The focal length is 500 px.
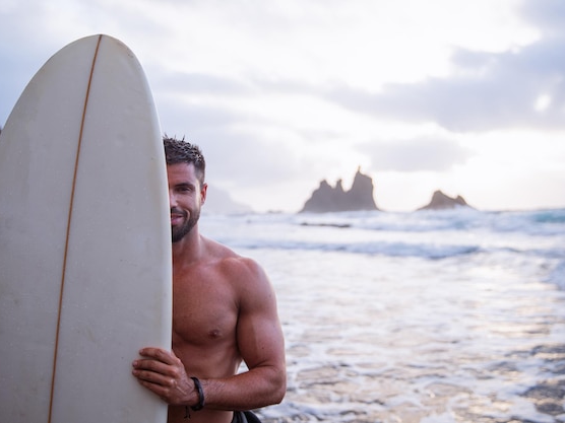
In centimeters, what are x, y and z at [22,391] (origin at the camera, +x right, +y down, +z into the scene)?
(-88, 61, 171)

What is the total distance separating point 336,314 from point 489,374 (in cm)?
225

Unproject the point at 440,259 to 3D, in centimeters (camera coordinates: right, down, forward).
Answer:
(378, 114, 1206)

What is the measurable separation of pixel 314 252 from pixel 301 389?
419 inches

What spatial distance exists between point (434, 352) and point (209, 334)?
3299mm

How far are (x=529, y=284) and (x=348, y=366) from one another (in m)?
5.29

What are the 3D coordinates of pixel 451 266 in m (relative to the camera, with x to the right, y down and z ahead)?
(3.60, 1.17, 10.72)

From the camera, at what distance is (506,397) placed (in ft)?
11.4

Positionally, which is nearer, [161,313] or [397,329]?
[161,313]

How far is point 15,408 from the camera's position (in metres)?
1.71

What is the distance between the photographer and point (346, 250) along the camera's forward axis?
14867mm

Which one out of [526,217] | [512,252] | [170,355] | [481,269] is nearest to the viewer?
[170,355]

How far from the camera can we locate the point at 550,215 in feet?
65.8

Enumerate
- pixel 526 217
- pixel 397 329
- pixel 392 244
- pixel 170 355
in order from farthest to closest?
pixel 526 217
pixel 392 244
pixel 397 329
pixel 170 355

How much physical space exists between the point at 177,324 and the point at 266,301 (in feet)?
1.12

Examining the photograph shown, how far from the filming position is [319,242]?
659 inches

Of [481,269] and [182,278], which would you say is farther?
[481,269]

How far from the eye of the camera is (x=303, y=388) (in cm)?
369

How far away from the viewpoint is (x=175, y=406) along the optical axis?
71.3 inches

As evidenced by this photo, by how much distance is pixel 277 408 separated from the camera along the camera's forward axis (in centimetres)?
337

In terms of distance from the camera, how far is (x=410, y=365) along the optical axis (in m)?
4.18

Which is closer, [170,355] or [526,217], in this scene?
[170,355]

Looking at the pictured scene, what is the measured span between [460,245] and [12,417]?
521 inches
